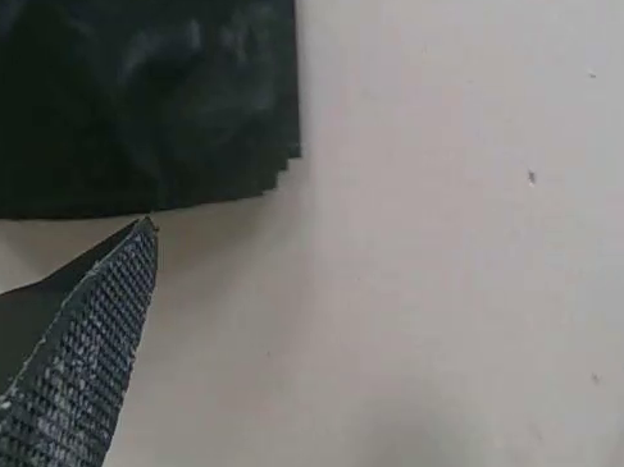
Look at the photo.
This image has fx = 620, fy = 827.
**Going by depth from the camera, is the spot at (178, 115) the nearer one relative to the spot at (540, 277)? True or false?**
True.

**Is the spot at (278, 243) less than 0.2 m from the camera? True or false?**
False.

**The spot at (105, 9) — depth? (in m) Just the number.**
0.358

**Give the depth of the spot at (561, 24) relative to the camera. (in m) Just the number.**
0.422

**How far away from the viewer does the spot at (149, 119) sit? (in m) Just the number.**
0.384

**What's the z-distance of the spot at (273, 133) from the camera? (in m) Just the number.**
0.419

